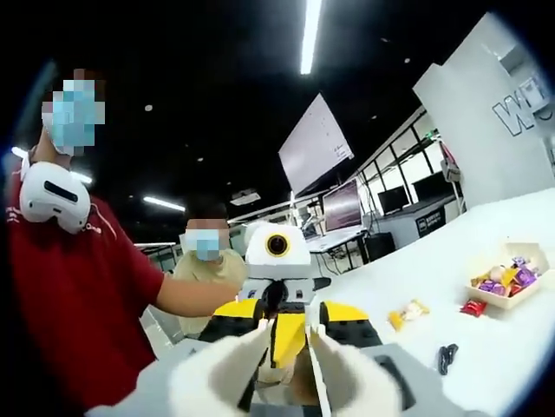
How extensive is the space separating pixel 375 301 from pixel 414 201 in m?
4.296

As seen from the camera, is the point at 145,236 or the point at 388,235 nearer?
the point at 388,235

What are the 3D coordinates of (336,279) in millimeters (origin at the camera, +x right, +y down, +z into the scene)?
(177, 230, 638)

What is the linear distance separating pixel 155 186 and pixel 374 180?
5.637 m

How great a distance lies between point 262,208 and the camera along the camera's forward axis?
5391 millimetres

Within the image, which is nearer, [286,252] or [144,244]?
[286,252]

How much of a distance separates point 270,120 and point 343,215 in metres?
2.275

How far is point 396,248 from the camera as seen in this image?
7.559ft

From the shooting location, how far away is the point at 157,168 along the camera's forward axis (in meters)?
2.623

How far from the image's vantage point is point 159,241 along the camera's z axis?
459.1cm

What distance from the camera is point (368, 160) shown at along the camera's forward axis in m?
4.807

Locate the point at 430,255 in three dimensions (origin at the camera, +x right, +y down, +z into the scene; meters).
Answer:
(0.464, 0.126, 0.456)

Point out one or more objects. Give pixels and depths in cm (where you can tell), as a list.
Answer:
- cardboard container (529, 251)
- red sweet (473, 307)
- yellow packet (408, 313): 23.5 cm
- small black clip (447, 356)

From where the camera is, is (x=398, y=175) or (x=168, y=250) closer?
(x=398, y=175)

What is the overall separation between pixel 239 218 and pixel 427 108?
212.34 inches

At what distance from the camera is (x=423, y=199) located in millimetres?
2795

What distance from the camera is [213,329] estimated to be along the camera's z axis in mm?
65

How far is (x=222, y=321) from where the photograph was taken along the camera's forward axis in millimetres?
73
